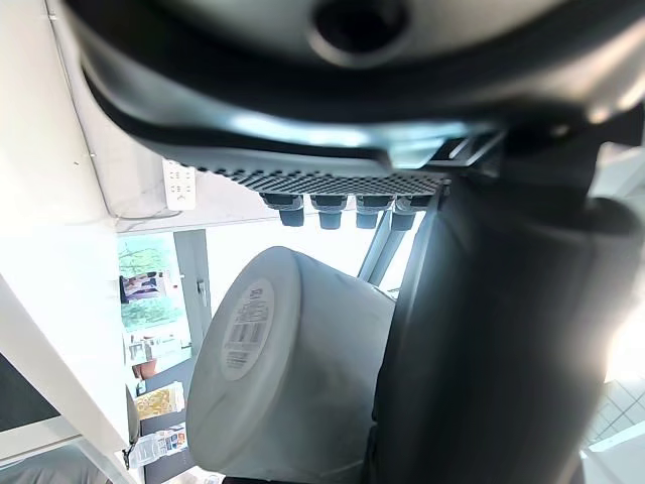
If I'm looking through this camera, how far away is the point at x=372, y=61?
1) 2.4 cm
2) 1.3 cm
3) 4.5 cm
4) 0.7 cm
3
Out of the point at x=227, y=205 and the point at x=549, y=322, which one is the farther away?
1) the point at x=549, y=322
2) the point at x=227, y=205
2
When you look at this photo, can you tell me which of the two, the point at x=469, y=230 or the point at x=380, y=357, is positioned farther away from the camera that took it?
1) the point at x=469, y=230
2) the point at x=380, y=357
2
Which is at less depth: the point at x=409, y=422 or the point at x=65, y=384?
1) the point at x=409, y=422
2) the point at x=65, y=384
1
